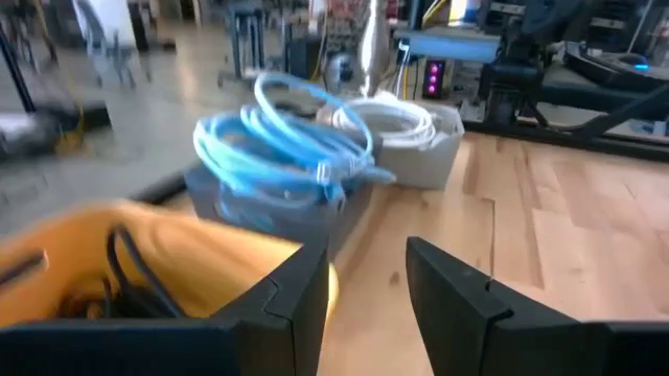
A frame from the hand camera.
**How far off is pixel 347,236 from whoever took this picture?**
315 mm

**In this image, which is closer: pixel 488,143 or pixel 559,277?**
Pixel 559,277

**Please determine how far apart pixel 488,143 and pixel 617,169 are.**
149 mm

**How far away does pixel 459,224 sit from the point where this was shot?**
326 mm

